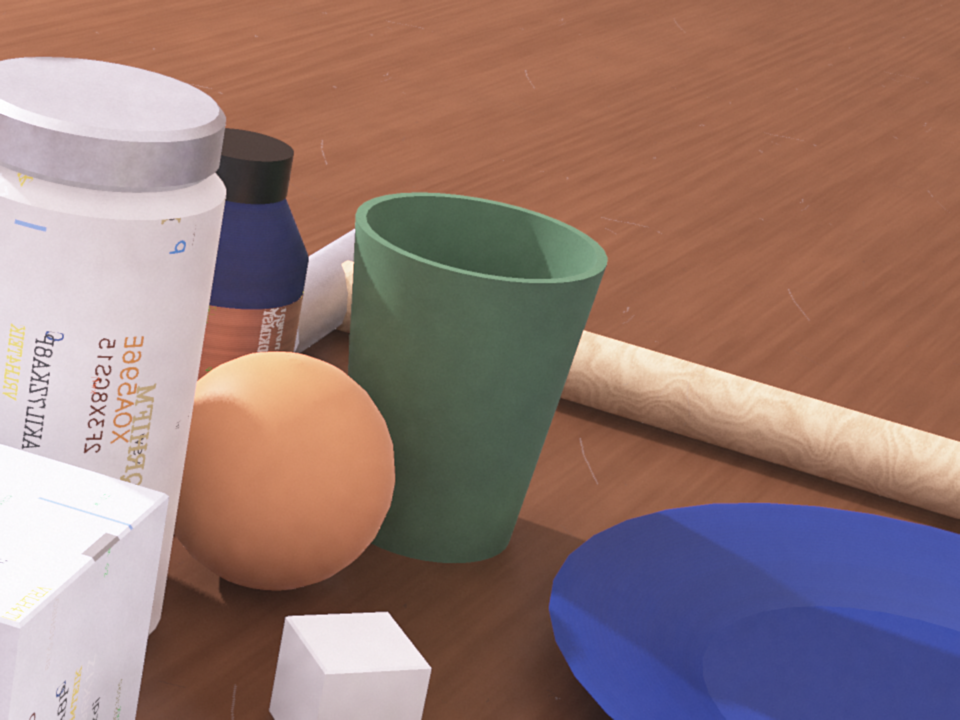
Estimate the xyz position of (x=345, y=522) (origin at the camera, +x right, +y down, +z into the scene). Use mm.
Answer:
(-36, 43, 626)

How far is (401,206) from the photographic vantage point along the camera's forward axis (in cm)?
70.2

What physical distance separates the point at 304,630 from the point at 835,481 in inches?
10.97

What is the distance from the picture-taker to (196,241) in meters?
0.56

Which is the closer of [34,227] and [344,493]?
[34,227]

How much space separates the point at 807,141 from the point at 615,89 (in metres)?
0.11

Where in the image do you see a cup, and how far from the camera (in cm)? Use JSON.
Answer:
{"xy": [464, 357], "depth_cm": 65.8}

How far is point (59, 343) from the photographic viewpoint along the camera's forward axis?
55.2 cm

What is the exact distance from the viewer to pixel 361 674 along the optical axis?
1.849ft

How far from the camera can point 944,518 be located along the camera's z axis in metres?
0.79

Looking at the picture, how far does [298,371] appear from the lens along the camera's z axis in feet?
2.07

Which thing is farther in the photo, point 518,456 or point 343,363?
point 343,363

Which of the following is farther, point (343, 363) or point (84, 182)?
point (343, 363)

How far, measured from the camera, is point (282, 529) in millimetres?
619

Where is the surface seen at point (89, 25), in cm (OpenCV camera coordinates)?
(-19.6, -16.8, 118.8)

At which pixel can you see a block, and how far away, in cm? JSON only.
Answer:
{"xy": [348, 670], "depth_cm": 56.2}

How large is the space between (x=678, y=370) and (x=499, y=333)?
165 mm

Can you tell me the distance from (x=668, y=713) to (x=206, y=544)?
5.10 inches

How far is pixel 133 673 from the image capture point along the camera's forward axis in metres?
0.55
